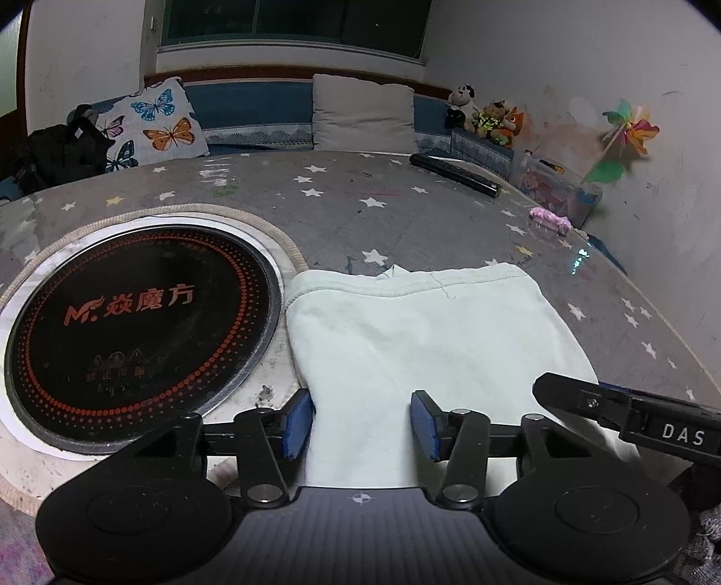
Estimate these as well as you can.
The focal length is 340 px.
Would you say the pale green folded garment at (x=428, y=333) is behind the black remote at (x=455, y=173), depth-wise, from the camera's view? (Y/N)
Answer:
N.
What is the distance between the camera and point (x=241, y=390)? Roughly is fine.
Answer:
Roughly 7 inches.
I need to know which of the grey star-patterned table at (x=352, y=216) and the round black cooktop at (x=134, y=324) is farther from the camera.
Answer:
The grey star-patterned table.
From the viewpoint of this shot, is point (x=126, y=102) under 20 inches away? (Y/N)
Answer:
N.
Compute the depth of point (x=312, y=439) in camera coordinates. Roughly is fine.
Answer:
Roughly 5 inches.
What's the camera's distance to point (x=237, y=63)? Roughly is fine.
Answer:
Roughly 66 inches.
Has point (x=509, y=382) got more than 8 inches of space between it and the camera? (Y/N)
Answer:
N.
